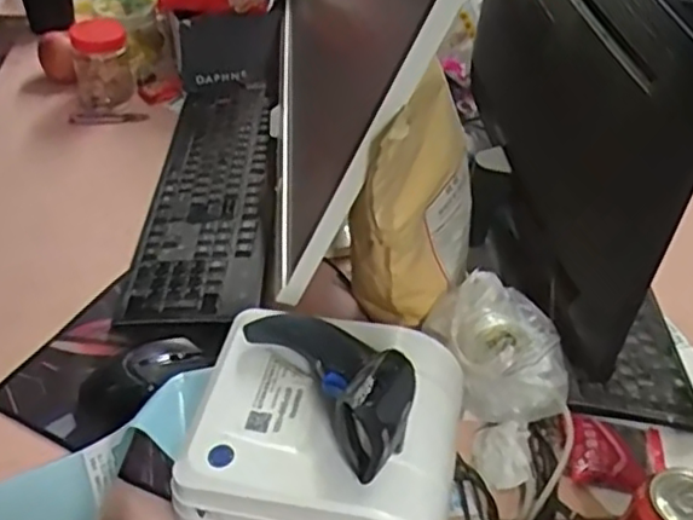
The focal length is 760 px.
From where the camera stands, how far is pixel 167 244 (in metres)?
0.818

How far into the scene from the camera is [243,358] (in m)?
0.593

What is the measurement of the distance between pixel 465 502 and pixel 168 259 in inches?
15.42

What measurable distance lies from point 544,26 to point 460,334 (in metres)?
0.299

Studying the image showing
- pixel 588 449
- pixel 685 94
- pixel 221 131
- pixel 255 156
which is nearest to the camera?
pixel 685 94

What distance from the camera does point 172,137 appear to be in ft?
3.391

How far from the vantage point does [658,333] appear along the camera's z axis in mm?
786

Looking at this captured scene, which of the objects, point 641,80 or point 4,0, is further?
point 4,0

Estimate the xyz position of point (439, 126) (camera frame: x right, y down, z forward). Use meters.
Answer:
(0.081, -0.116, 0.659)

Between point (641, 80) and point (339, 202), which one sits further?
point (339, 202)

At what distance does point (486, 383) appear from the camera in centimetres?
66.2

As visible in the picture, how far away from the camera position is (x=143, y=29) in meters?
1.149

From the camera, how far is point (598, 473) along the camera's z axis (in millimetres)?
656

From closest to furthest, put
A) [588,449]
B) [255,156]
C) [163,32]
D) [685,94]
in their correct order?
1. [685,94]
2. [588,449]
3. [255,156]
4. [163,32]

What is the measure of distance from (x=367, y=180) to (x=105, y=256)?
36.1 cm

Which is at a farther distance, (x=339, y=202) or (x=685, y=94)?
(x=339, y=202)

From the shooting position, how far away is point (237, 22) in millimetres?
1078

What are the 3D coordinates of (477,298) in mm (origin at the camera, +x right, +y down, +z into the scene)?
(121, 35, 700)

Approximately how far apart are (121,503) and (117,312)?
21.1 cm

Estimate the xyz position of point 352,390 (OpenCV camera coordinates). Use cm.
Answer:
(0.4, 8.2, 47.6)

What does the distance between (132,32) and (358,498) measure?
2.849 ft

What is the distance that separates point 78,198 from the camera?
807mm

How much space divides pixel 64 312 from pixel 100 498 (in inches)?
8.80
